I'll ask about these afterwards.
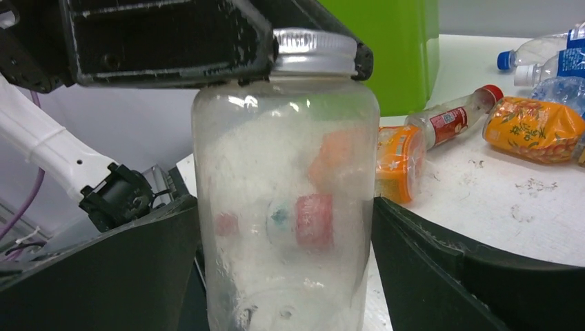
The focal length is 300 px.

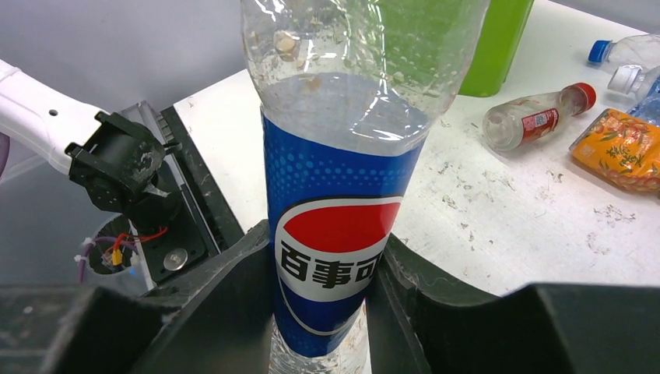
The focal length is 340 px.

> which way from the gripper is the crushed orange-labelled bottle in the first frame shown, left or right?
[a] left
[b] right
b
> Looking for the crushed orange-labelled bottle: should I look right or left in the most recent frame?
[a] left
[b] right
b
